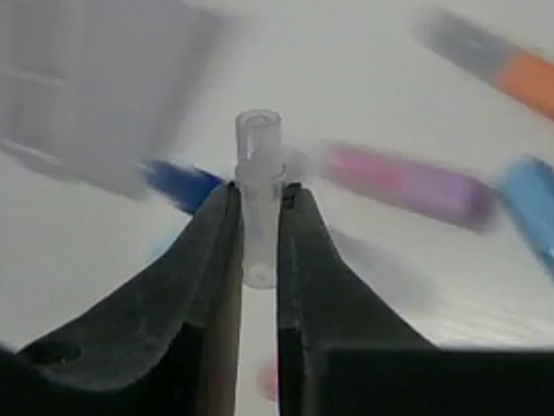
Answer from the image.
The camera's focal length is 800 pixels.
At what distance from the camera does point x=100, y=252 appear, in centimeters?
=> 58
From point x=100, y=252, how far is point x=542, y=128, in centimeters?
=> 33
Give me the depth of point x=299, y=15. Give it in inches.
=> 21
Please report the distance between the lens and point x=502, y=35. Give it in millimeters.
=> 418
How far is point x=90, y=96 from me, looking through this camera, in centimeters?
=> 53
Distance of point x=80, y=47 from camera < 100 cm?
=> yep
